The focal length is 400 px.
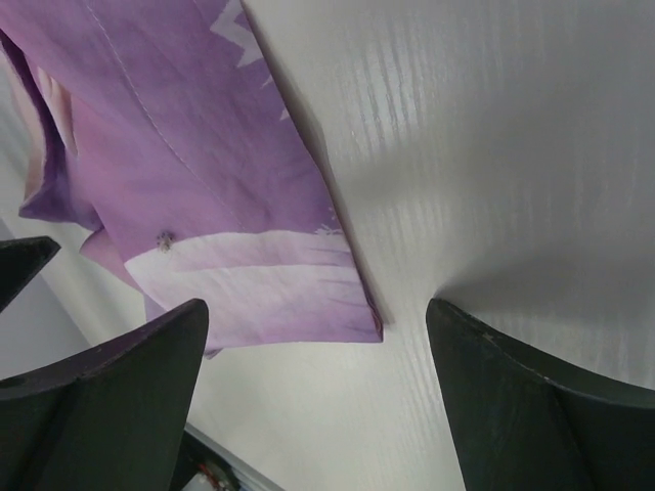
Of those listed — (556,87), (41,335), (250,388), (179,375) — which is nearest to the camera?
(556,87)

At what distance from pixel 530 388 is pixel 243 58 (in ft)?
0.406

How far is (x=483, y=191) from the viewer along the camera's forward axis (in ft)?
0.347

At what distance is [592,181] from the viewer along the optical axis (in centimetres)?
9.0

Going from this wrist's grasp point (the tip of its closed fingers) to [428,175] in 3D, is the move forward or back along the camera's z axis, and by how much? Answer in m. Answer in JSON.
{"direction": "back", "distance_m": 0.036}

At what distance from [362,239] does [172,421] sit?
0.271 ft

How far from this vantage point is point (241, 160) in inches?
6.21

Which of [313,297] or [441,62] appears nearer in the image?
[441,62]

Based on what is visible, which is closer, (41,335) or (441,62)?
(441,62)

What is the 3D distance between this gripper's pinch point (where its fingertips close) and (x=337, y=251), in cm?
2.1

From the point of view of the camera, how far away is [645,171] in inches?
3.29

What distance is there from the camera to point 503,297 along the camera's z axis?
0.120 meters

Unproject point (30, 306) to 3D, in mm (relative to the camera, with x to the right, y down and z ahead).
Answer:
(-488, 94, 650)

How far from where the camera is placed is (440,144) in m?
0.106

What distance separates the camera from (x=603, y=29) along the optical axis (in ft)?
0.248

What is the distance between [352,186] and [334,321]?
70 mm

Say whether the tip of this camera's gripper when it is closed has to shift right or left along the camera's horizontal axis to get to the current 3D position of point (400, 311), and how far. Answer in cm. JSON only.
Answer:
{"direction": "right", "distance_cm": 3.1}

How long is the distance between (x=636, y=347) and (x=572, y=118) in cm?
6.5

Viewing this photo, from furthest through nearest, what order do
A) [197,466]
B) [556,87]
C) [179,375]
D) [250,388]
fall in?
[197,466]
[250,388]
[179,375]
[556,87]

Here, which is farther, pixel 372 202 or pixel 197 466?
pixel 197 466

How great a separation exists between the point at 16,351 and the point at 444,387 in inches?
30.29

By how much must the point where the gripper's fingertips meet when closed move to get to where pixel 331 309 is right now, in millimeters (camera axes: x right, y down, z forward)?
(5, 6, 27)

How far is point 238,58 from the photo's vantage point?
132mm

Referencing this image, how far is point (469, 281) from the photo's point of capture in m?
0.124

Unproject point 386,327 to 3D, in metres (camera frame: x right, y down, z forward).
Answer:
(0.024, 0.032, 0.162)

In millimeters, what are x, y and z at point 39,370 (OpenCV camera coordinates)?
(-59, 25, 81)

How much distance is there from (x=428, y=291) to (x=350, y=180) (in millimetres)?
46
